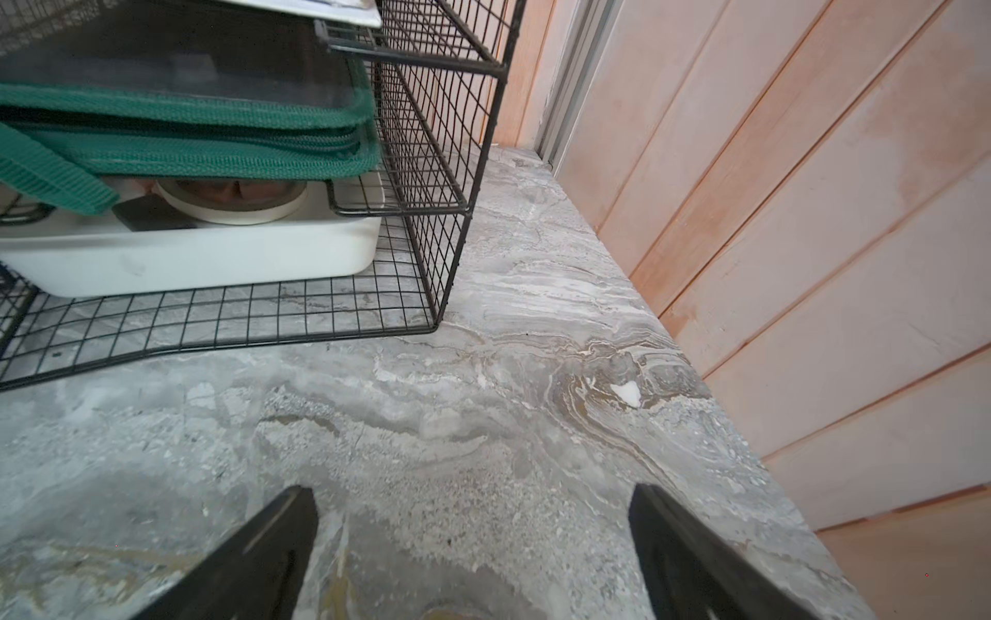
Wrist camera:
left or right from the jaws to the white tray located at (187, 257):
left
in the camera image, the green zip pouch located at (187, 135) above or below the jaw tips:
above
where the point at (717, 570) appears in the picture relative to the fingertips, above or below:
below
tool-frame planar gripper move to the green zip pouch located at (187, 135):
left 11.5 centimetres and up 8.3 centimetres
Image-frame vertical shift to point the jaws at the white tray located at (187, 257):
up
